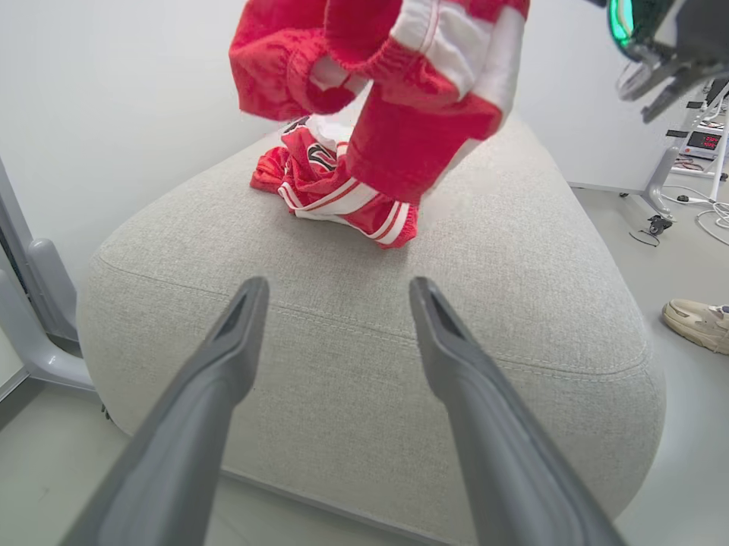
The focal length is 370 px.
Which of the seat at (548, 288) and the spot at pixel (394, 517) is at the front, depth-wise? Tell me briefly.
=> Going with the seat at (548, 288).
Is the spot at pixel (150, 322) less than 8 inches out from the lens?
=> Nope.
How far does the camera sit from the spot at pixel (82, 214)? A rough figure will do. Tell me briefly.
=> It's about 23 inches away.
